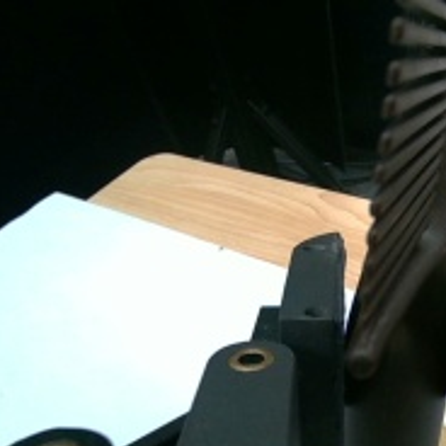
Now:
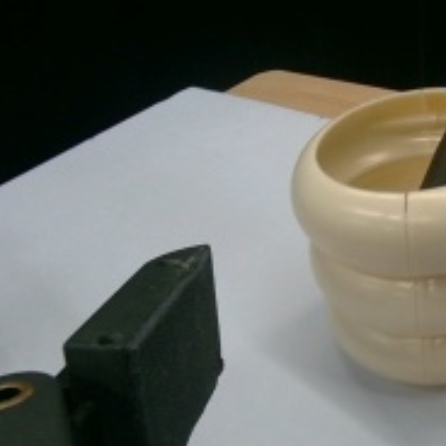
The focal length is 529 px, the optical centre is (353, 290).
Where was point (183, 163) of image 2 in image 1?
[39, 333]
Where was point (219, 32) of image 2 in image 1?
[104, 69]
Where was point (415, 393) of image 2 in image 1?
out of view
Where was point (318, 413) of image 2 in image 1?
out of view
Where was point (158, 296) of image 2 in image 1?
on the gripper
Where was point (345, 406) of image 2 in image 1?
out of view
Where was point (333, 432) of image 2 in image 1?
out of view
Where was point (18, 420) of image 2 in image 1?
on the gripper
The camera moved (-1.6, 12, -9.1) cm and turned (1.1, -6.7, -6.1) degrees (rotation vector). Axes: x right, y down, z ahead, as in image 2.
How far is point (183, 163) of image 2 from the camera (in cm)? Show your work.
Same point in image 1: (39, 333)
Lens distortion: small
With the camera's turn undone = (39, 333) rotated by (-1.1, 6.7, 6.1) degrees = (114, 312)
Parallax in y = 312 - 163 = 149 px
Pixels from centre = 312 - 290 = 22 px
Depth = (focal length · move down - pixels from centre · move ahead) / parallax = (529 · 12 - 22 · (-9.1)) / 149 = (6348 - (-200.2)) / 149 = 6548.2 / 149 = 43.9 cm
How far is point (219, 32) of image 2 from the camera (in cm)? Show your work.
Same point in image 1: (104, 69)
Lens distortion: small
With the camera's turn undone = (104, 69) rotated by (-1.1, 6.7, 6.1) degrees = (200, 69)
Parallax in y = 69 - 32 = 37 px
Pixels from centre = 69 - 290 = -221 px
Depth = (focal length · move down - pixels from centre · move ahead) / parallax = (529 · 12 - (-221) · (-9.1)) / 37 = (6348 - 2011.1) / 37 = 4336.9 / 37 = 117.2 cm
